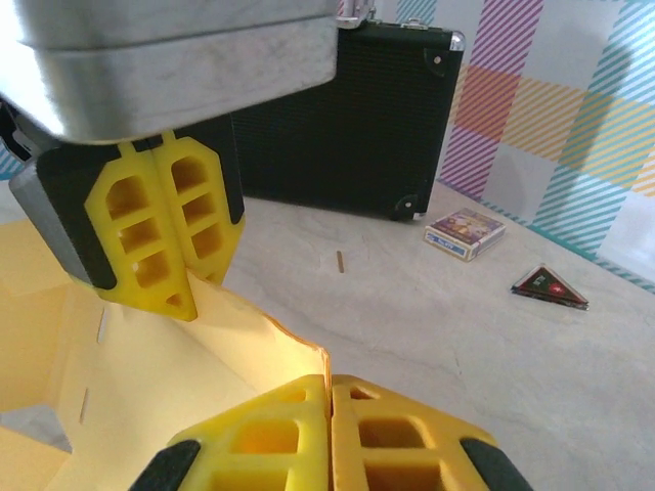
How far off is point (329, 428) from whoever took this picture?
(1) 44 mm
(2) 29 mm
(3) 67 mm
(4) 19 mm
3
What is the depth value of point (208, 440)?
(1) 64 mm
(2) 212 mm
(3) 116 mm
1
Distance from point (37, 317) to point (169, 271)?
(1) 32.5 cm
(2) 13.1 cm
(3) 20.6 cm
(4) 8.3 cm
2
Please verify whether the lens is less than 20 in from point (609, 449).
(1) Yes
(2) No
1
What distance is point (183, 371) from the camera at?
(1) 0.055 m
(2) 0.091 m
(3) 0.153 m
3
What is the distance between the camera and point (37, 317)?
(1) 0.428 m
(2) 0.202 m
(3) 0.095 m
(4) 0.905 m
2
